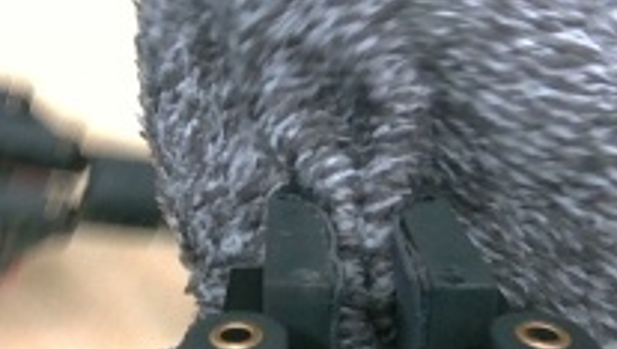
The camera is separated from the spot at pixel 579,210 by 11.4 cm.
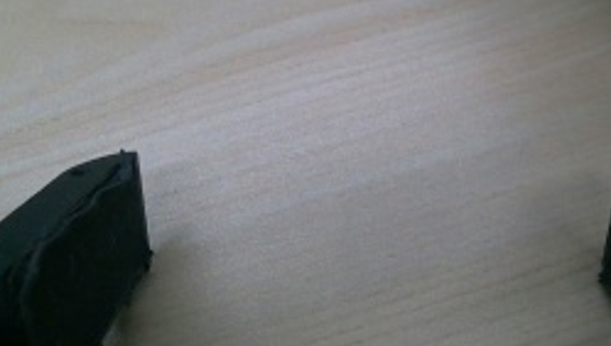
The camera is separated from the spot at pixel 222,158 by 11.2 cm.
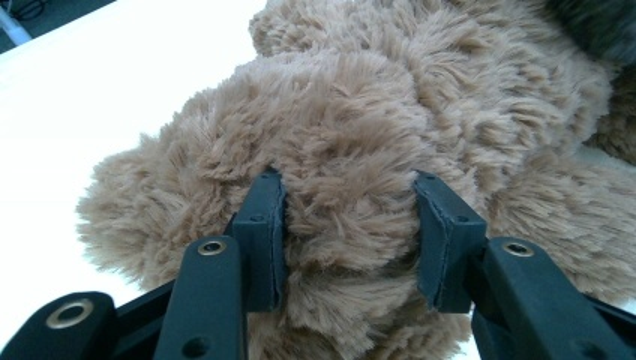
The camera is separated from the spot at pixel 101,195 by 10.1 cm.
